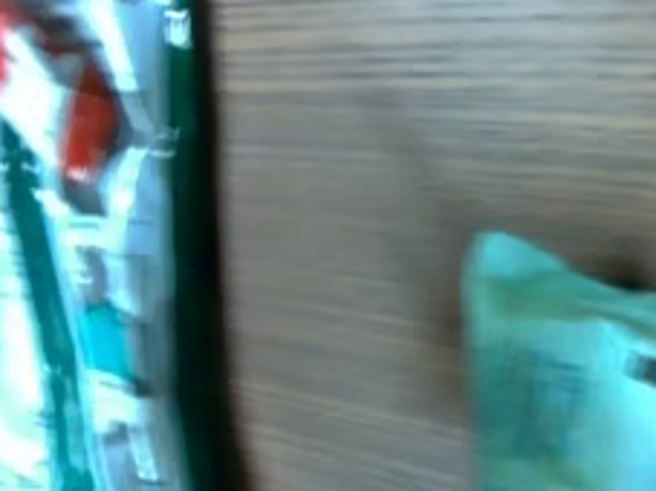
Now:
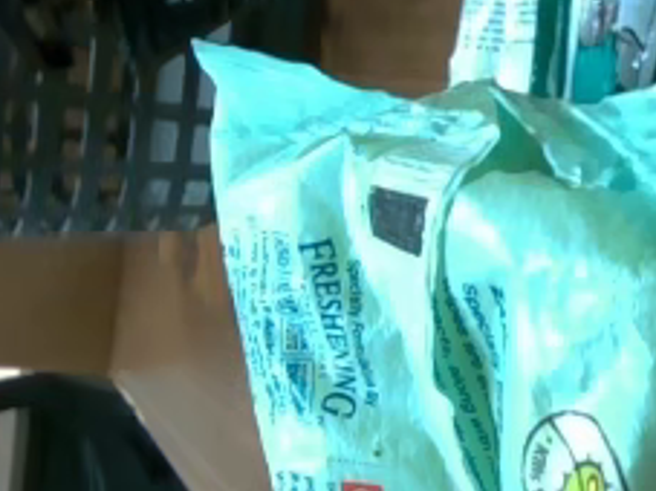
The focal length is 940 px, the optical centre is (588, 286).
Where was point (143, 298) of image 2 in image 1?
out of view
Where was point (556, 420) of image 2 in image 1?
moved
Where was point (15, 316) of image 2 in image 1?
out of view
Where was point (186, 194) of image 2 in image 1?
out of view
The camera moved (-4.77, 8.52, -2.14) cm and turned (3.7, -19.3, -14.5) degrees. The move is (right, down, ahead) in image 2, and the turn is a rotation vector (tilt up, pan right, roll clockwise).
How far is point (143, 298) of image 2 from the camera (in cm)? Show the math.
Same point in image 1: out of view, so can't triangulate
Estimated depth ≈ 78.2 cm
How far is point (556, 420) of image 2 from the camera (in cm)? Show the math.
Same point in image 1: it moved, so can't triangulate
Estimated depth ≈ 7.8 cm
